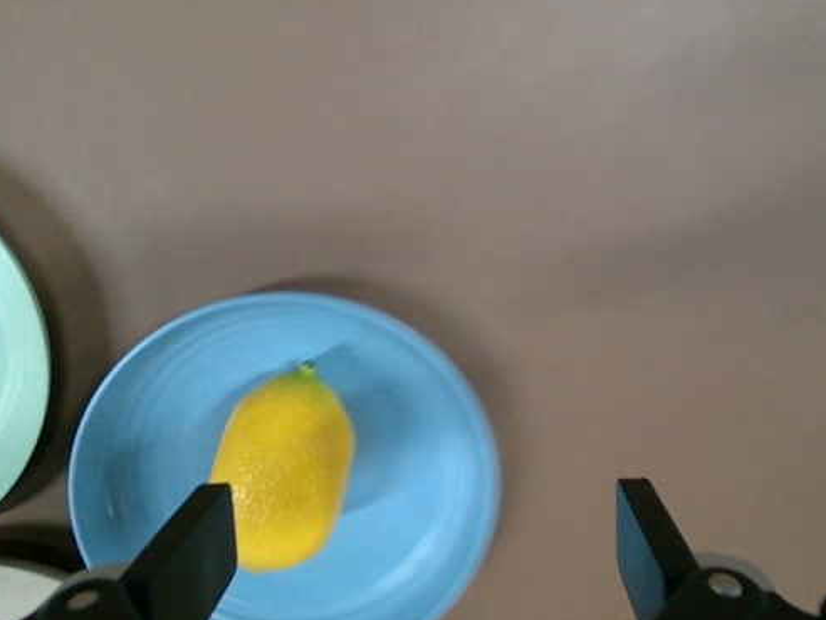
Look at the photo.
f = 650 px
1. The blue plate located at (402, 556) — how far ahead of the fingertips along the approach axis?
0.151 m
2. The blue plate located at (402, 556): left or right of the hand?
left
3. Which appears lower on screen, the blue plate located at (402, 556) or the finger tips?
the blue plate located at (402, 556)
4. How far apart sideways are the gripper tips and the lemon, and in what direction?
0.063 m left
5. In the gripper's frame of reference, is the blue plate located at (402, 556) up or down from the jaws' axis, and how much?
0.112 m down
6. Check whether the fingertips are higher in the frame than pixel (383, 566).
yes
